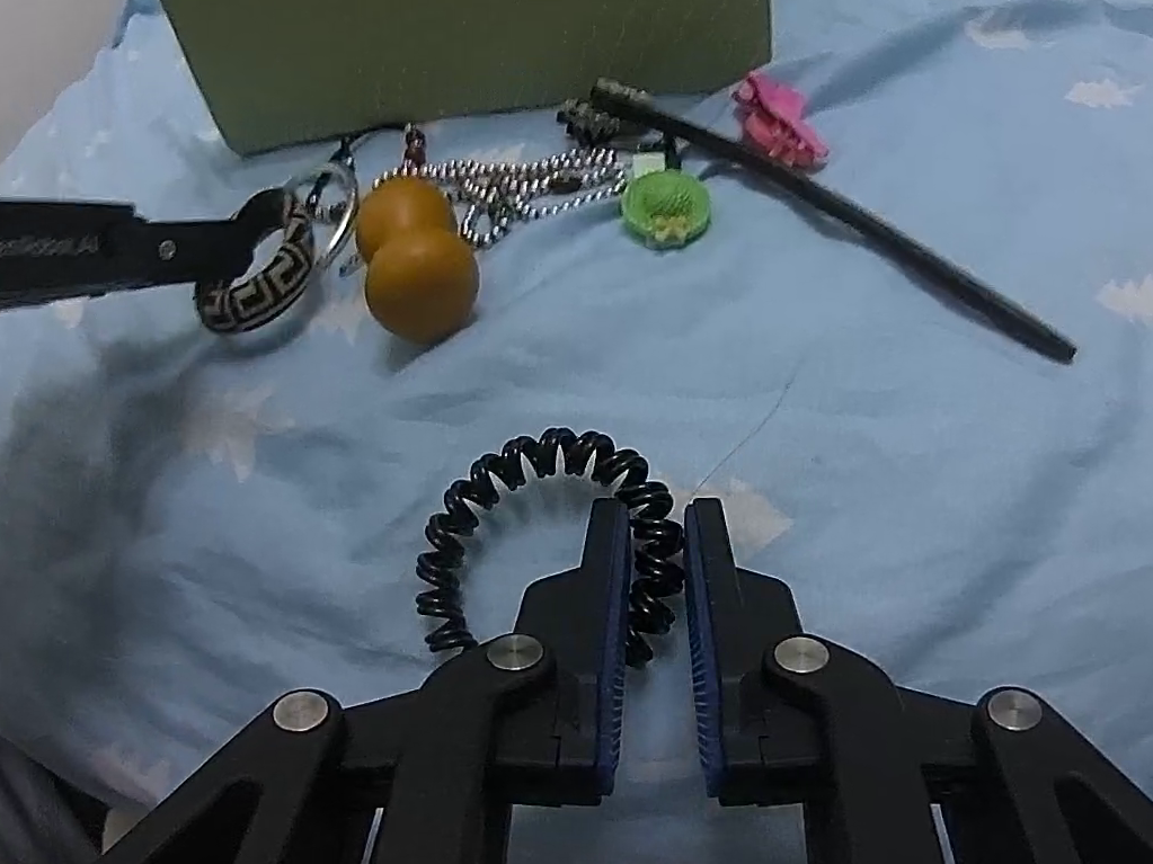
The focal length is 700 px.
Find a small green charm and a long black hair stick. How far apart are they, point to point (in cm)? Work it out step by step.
Small green charm: at (662, 206), depth: about 18.6 cm
Long black hair stick: at (611, 99), depth: about 22.6 cm
Offset in the image plane: about 4.8 cm
Depth offset = 22.6 - 18.6 = 4.0 cm
Straight-line distance = sqrt(offset in the image plane^2 + depth offset^2) = sqrt(4.8^2 + 4.0^2) = 6.2 cm
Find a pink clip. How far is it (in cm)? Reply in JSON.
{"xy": [768, 109], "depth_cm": 20.4}
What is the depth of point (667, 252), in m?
0.18
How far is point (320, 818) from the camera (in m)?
0.05
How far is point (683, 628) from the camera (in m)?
0.12
